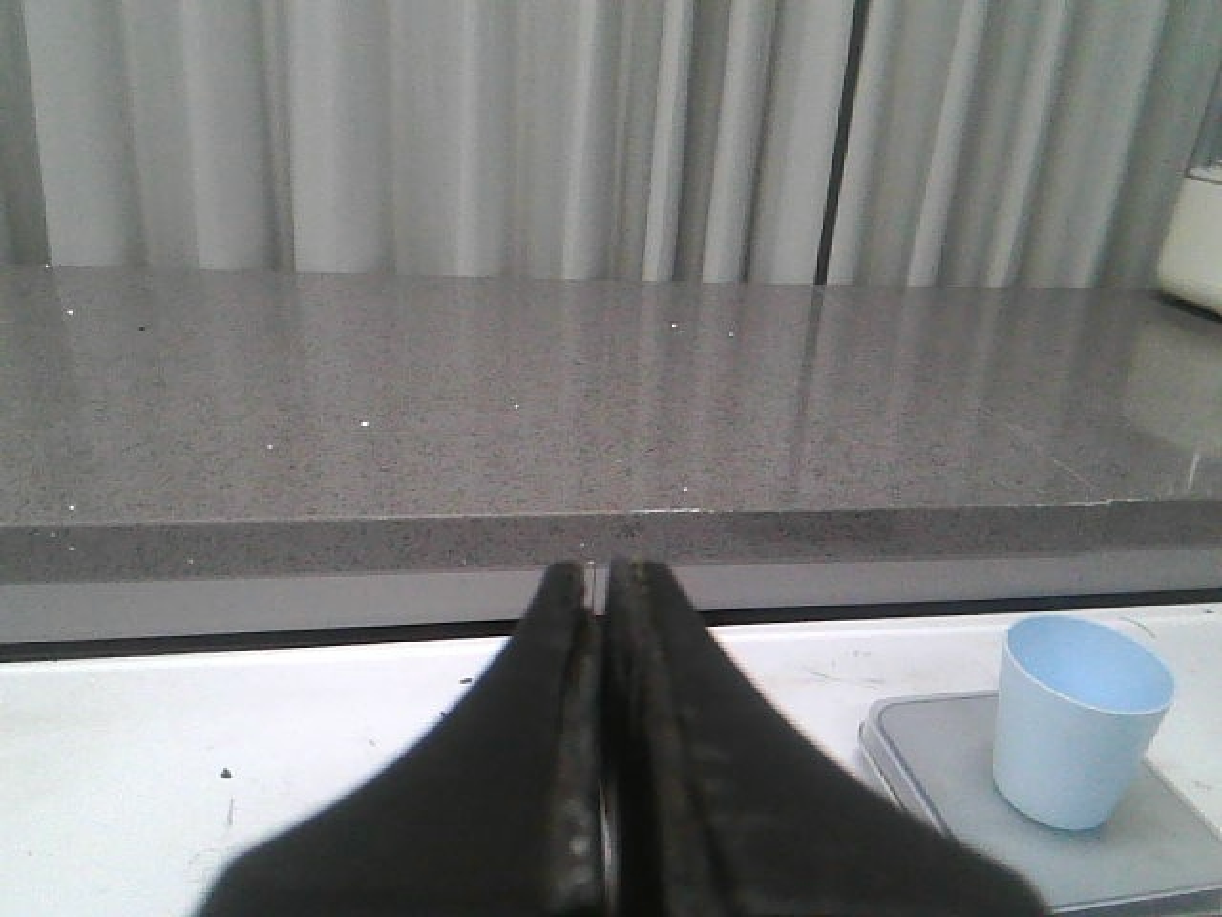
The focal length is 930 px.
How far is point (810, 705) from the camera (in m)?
0.60
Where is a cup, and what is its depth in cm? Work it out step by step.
Pixel: (1081, 719)
Endpoints: (1018, 810), (1109, 627)
Size in pixels = √((1109 − 1018)² + (810 − 627)²) = 204 px
Physical size ≈ 10.2 cm
Distance from the camera = focal length × physical size ÷ size in pixels = 930 × 10.2 ÷ 204 = 46.5 cm
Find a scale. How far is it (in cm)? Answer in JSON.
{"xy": [934, 755], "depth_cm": 50.6}
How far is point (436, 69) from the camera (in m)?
1.09
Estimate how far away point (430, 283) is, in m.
1.14
